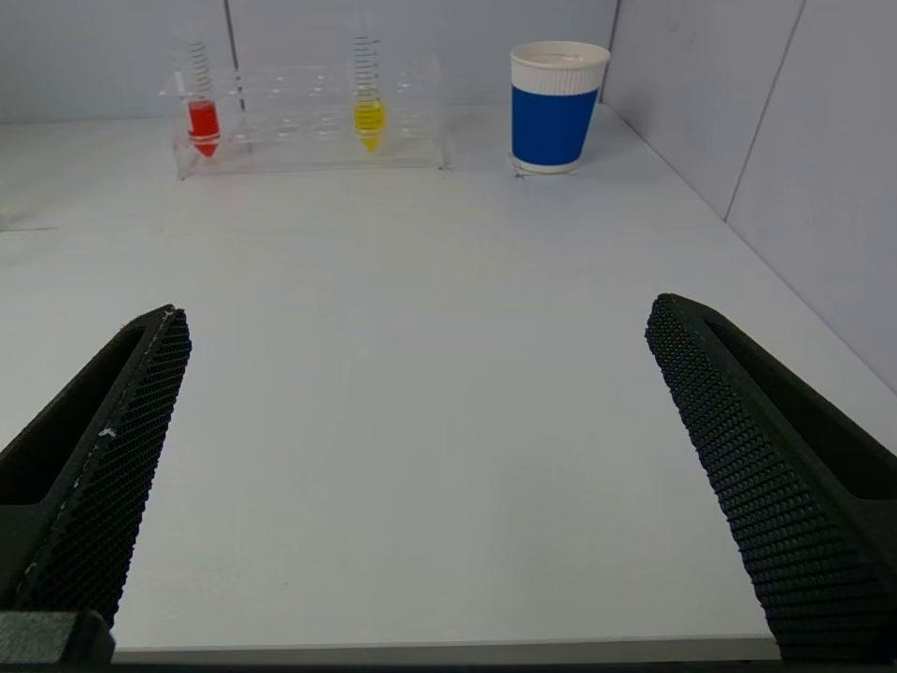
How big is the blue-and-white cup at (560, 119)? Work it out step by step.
Real size ~ 11.1 cm
Edges: (560, 41), (560, 172)
Apparent size = 172 - 41 = 131 px
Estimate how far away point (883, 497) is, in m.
0.08
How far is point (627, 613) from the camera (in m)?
0.22
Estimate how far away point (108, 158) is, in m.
0.59
